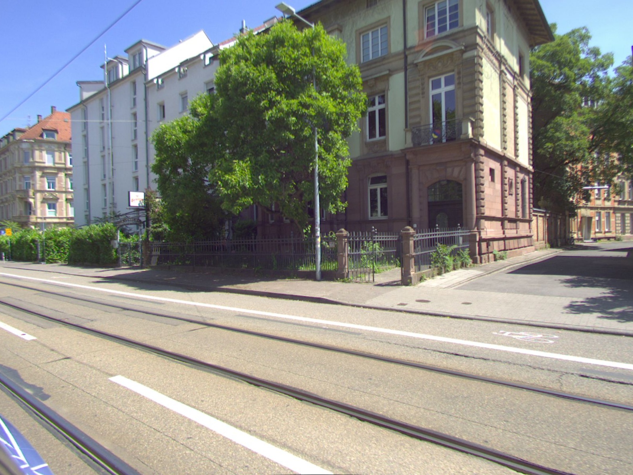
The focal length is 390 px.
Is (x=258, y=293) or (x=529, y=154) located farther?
(x=529, y=154)

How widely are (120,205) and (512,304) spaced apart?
116ft

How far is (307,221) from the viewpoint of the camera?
17.5m

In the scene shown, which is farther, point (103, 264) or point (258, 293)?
point (103, 264)

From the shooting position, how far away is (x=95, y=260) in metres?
25.2

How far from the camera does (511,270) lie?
514 inches

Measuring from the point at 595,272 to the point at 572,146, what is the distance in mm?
20597

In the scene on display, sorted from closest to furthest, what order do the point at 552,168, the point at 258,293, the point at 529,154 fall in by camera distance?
the point at 258,293 < the point at 529,154 < the point at 552,168

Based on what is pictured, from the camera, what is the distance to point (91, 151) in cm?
3958

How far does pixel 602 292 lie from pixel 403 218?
10.1 m

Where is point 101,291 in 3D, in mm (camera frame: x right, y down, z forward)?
(-6739, 1638, 12456)

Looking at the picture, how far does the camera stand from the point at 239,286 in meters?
12.6

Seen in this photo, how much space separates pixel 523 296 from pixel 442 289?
1.95 metres

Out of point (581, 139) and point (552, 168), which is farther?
point (552, 168)

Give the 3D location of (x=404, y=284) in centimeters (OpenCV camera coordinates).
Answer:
(252, 130, 1130)

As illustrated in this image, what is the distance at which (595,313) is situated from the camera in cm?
719

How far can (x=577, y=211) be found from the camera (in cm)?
3380

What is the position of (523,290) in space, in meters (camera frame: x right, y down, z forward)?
(4.98, 1.25, 9.47)

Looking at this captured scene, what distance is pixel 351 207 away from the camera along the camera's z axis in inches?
794

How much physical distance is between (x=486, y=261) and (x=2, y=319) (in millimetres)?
14947

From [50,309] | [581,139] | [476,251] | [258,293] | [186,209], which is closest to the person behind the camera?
[50,309]

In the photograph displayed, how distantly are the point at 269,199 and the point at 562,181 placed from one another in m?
29.7

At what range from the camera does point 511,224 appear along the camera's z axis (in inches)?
787
